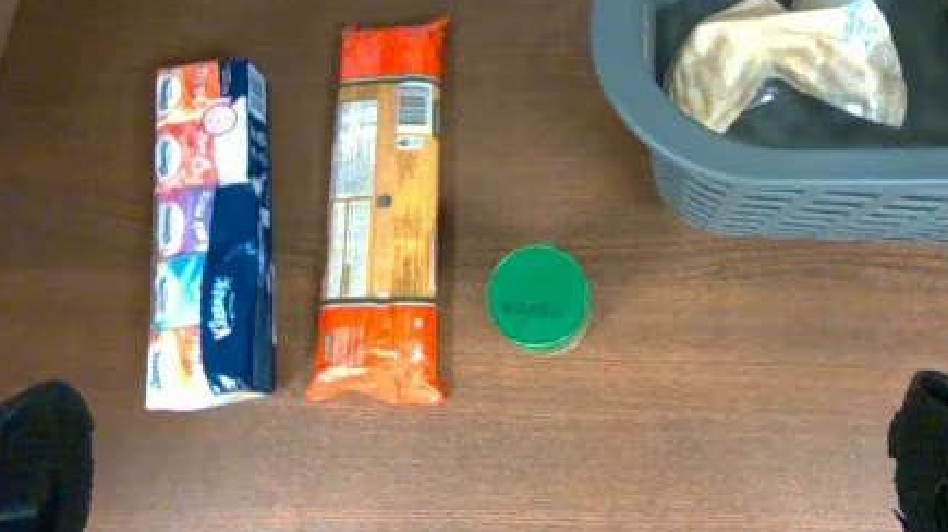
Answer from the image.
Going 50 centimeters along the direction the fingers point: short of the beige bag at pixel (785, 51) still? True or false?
False
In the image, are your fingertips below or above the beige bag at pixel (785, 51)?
Below
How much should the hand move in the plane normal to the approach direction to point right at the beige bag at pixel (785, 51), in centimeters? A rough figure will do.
Right 17 centimeters, down 7 centimeters
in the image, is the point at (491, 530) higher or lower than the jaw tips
Lower
